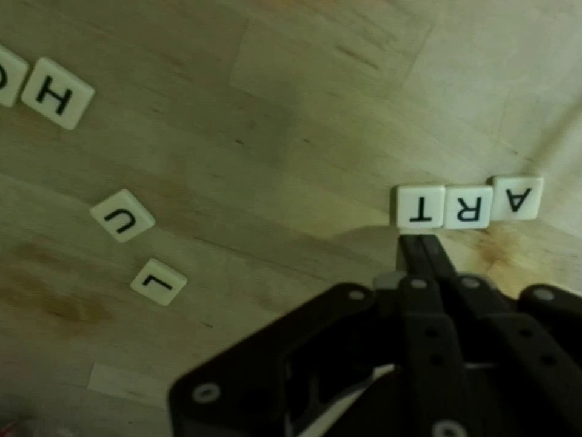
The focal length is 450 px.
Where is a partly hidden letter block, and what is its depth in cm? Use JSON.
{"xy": [120, 213], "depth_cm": 18.0}
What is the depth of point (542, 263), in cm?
19.6
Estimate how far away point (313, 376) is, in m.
0.10
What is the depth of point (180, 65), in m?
0.15
